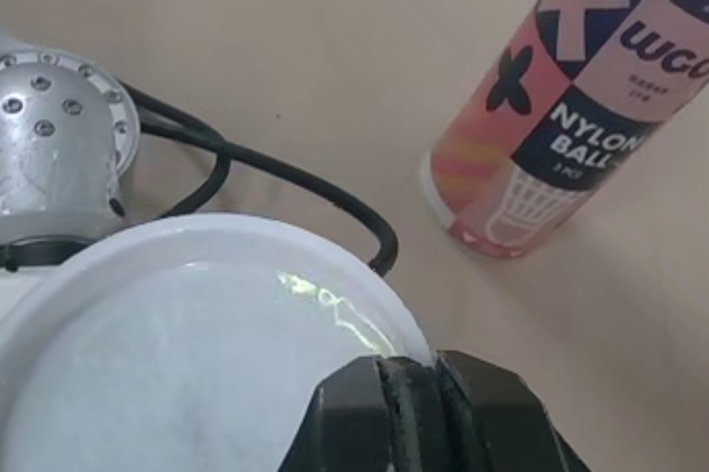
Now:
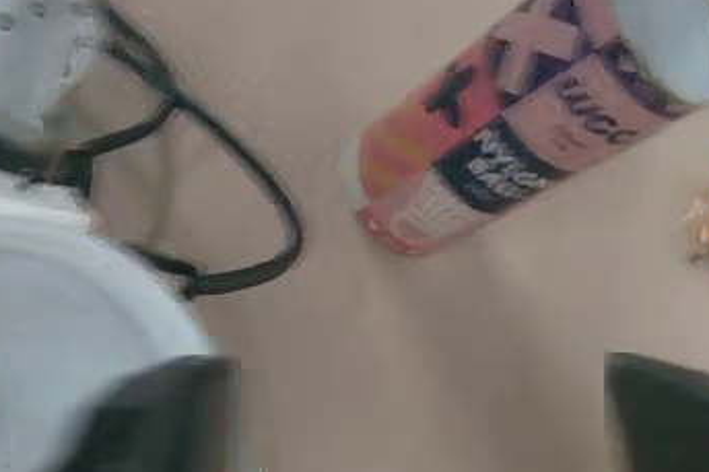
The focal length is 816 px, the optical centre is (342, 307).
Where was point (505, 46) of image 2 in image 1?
[557, 15]
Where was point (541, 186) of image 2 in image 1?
[632, 146]
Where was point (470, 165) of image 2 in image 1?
[554, 146]
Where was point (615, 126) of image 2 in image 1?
[694, 59]
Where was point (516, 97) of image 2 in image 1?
[582, 63]
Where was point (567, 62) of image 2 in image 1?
[626, 9]
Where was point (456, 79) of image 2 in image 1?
[514, 65]
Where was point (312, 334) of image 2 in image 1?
hidden
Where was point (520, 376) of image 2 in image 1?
[662, 349]
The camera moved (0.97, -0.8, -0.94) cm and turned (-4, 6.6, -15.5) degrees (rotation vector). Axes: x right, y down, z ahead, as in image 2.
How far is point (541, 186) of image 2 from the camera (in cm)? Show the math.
In image 1: (632, 146)
Lens distortion: small
With the camera's turn undone = (632, 146) rotated by (4, -6.6, 15.5) degrees = (573, 163)
Shift in x = 573 - 541 = 32 px
Pixels from centre = 573 - 342 = 231 px
Depth = (focal length * move right - pixels from centre * move ahead) / shift = (816 * 0.97 - 231 * (-0.94)) / 32 = (791.52 - (-217.14)) / 32 = 1008.66 / 32 = 31.5 cm
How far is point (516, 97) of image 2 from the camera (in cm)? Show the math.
In image 1: (582, 63)
Lens distortion: small
With the camera's turn undone = (582, 63) rotated by (4, -6.6, 15.5) degrees = (550, 69)
Shift in x = 550 - 516 = 34 px
Pixels from centre = 550 - 342 = 208 px
Depth = (focal length * move right - pixels from centre * move ahead) / shift = (816 * 0.97 - 208 * (-0.94)) / 34 = (791.52 - (-195.52)) / 34 = 987.04 / 34 = 29.0 cm
